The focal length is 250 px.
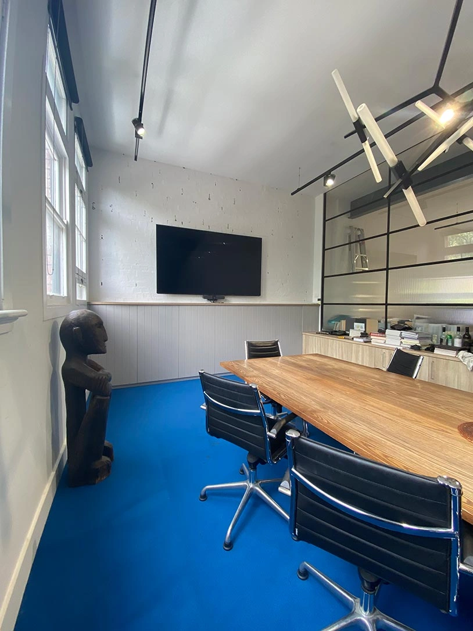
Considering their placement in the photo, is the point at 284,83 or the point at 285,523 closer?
the point at 285,523

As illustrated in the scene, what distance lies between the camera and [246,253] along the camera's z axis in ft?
15.4

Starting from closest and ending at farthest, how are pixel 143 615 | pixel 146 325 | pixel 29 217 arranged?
1. pixel 143 615
2. pixel 29 217
3. pixel 146 325

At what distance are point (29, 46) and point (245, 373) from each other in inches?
90.9

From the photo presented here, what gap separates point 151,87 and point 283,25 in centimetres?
139

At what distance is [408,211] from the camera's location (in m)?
3.58

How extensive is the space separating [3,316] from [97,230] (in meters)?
3.37

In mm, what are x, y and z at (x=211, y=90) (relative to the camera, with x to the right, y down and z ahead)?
(-256, -2331, 2645)

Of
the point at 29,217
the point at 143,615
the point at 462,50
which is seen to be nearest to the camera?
the point at 143,615

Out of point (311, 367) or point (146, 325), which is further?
point (146, 325)

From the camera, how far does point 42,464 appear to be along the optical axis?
4.92 ft

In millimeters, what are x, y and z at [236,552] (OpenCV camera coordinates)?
(1, 1218, 1311)

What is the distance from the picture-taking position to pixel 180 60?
2.34 metres

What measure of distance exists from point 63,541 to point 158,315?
297cm

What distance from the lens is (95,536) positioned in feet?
4.58

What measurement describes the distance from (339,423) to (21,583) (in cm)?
156

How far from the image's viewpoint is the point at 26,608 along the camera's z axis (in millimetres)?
1061

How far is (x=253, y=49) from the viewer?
2.21 metres

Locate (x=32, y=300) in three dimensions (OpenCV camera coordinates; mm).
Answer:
(-1119, -84, 1396)

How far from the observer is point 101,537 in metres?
1.39

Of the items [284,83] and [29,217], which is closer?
[29,217]

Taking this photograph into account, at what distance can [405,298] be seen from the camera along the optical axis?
11.9 feet

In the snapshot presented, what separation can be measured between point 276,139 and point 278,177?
1.11 metres
